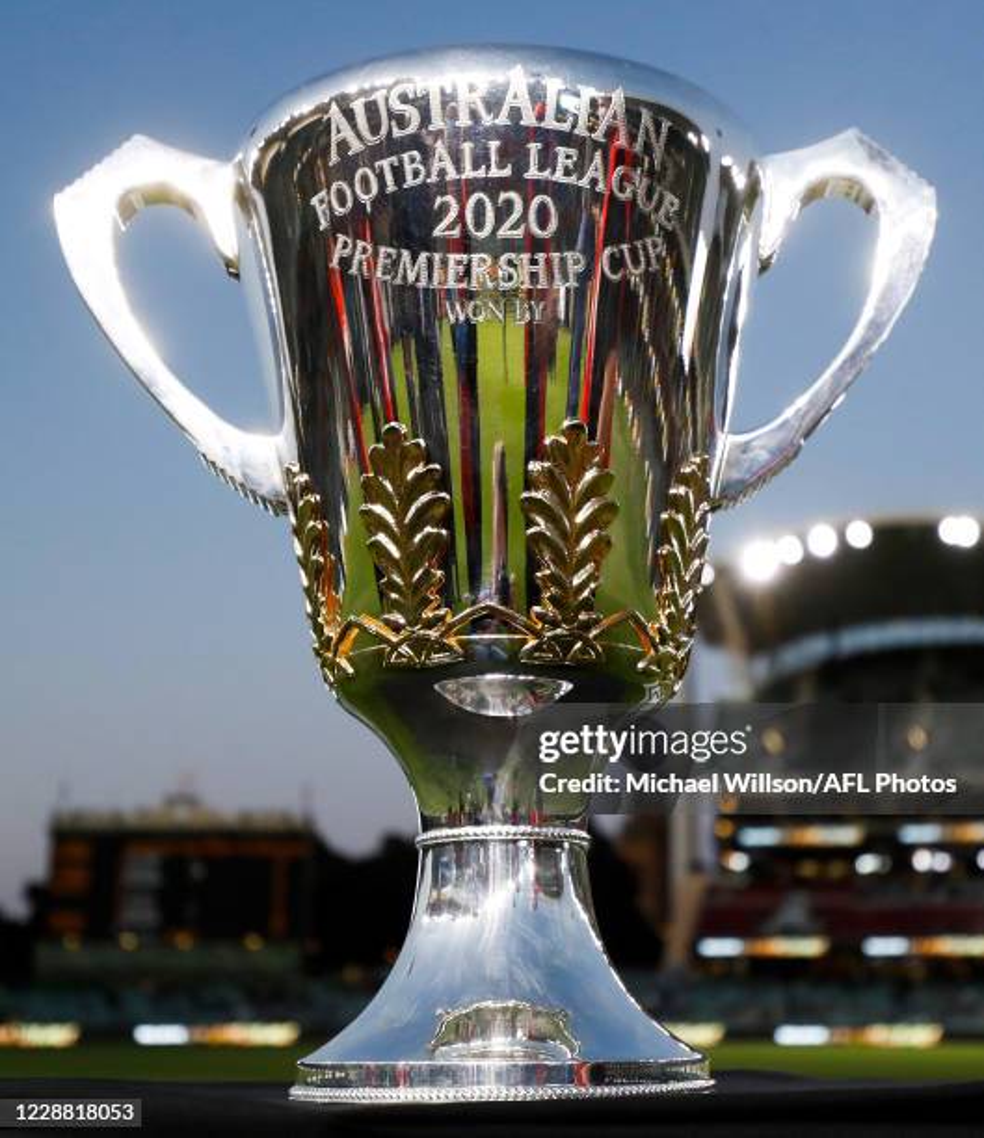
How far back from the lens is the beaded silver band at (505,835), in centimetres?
112.7 cm
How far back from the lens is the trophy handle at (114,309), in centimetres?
118.6 cm
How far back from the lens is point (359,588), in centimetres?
112.2 cm
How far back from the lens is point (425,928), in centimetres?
111.9 cm
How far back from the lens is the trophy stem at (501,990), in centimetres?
107.7 cm
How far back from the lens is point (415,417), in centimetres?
110.5 cm
